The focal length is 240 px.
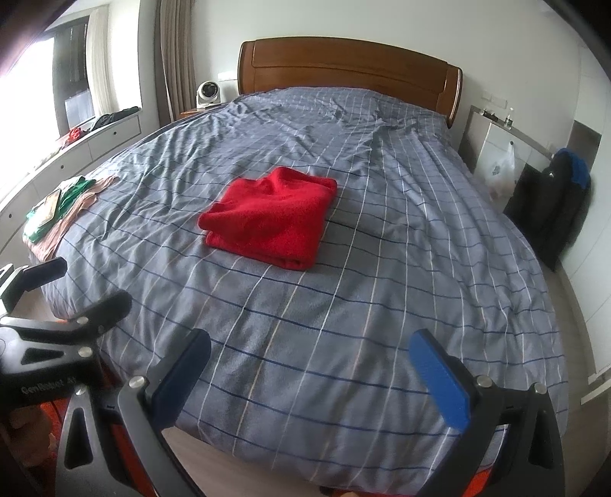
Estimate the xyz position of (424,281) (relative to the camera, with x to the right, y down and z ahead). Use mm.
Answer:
(180, 31, 332)

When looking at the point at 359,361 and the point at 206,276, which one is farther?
the point at 206,276

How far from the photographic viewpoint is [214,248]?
344 millimetres

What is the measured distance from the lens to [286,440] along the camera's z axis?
19.3 centimetres

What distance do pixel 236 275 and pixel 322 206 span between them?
0.169m

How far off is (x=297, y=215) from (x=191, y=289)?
182mm

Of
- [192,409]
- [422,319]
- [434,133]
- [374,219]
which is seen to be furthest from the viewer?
[434,133]

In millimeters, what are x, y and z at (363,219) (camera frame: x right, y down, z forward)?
(101, -78, 421)

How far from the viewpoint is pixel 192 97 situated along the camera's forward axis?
70.55 inches

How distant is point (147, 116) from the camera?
154.1cm

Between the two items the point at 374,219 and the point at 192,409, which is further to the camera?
the point at 374,219

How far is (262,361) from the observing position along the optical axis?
9.38 inches

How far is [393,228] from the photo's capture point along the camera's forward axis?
0.412 metres

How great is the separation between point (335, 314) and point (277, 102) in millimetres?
1488

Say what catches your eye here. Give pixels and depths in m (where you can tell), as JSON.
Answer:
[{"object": "white fan", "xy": [208, 94], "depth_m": 1.657}, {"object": "dark bag", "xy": [550, 207]}]

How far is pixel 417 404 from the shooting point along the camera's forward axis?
0.681 ft

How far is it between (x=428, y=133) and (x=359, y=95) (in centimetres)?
50.4

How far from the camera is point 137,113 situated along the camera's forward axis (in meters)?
1.413
